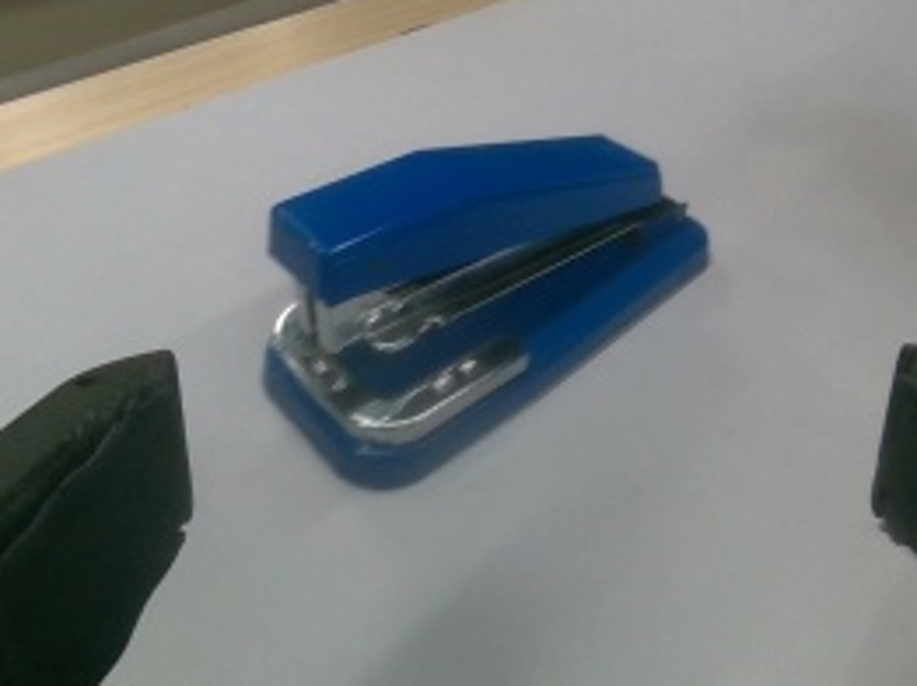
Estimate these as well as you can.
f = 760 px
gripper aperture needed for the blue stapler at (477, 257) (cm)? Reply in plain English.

Around 6.6 cm across.

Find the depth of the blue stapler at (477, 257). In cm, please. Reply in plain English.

Close to 17.4 cm.

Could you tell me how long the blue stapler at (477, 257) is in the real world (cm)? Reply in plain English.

11.4 cm end to end.

